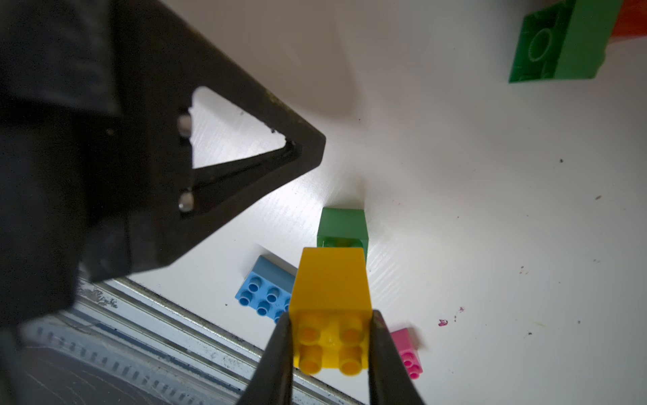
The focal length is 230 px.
Q1. Now find how far the studded blue brick @ (x=264, y=294) is from the small green brick @ (x=342, y=224). In inches, please. A rough figure will do. Just the number.
A1. 3

Q2. Tell me which of the yellow brick @ (x=331, y=309) and the studded blue brick @ (x=264, y=294) sits nearer to the lens.
A2. yellow brick

Q3. Determine whether the yellow brick @ (x=331, y=309) is narrower than 0.7in.
A3. no

Q4. What is the depth value of the small green brick @ (x=342, y=224) in inches? A rough figure will do. Just the number.
A4. 6

